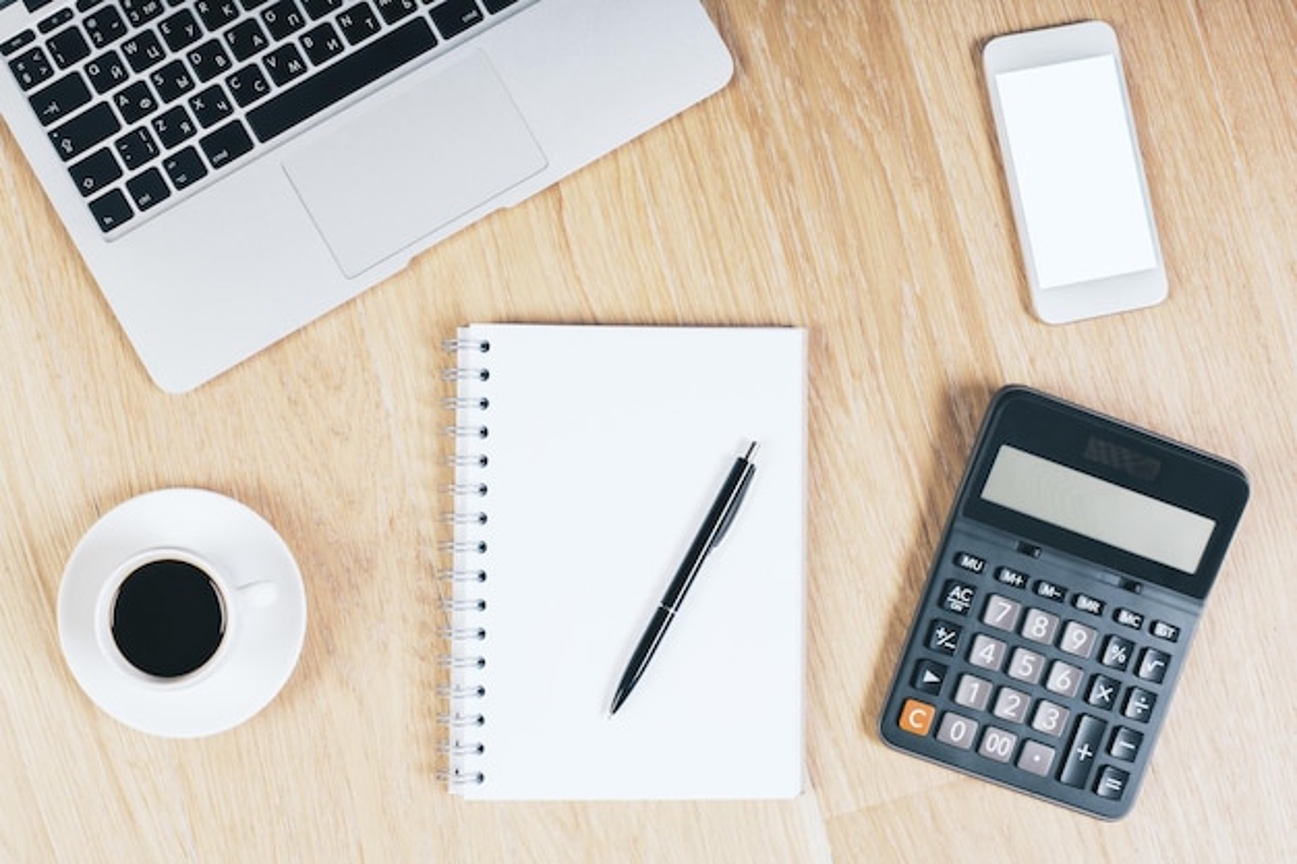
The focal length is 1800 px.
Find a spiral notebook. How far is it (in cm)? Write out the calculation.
Pixel: (614, 550)
Edges: (618, 798), (626, 330)
Size in pixels = √((626 - 618)² + (798 - 330)²) = 468 px
Physical size ≈ 21.4 cm
Depth = focal length · physical size / size in pixels = 1800 · 21.4 / 468 = 82.3 cm
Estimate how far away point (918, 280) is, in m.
0.830
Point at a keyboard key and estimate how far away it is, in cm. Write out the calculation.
Pixel: (340, 79)
Edges: (253, 129), (431, 30)
Size in pixels = √((431 - 253)² + (129 - 30)²) = 204 px
Physical size ≈ 9.1 cm
Depth = focal length · physical size / size in pixels = 1800 · 9.1 / 204 = 80.3 cm
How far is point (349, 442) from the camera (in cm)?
82.6
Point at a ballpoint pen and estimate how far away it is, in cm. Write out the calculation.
Pixel: (688, 572)
Edges: (610, 715), (755, 442)
Size in pixels = √((755 - 610)² + (715 - 442)²) = 309 px
Physical size ≈ 14.0 cm
Depth = focal length · physical size / size in pixels = 1800 · 14.0 / 309 = 81.6 cm
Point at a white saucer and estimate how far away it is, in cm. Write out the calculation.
Pixel: (224, 554)
Edges: (158, 492), (216, 732)
Size in pixels = √((216 - 158)² + (732 - 492)²) = 247 px
Physical size ≈ 11.1 cm
Depth = focal length · physical size / size in pixels = 1800 · 11.1 / 247 = 80.9 cm
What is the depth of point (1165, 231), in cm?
82.8
